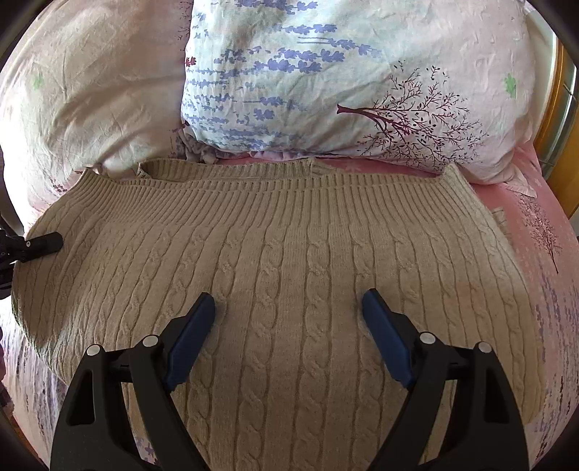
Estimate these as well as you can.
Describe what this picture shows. A tan cable-knit garment is spread out in front of patterned pillows, with black gripper fingers reaching in from the bottom and another dark gripper at the left edge.
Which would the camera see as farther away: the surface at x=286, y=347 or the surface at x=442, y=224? The surface at x=442, y=224
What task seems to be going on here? Handling or folding a garment
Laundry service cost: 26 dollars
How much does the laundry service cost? The laundry service costs 26 dollars.
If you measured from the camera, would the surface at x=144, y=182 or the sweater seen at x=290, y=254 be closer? The sweater seen at x=290, y=254
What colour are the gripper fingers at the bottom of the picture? Black
